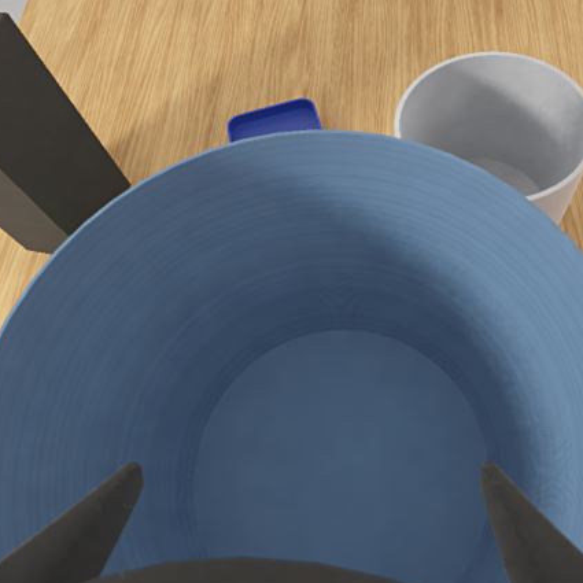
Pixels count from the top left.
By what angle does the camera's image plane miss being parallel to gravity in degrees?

62

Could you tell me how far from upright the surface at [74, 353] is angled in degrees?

8

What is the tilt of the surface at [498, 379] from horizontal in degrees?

77

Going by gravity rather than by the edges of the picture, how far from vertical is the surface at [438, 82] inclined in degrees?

0

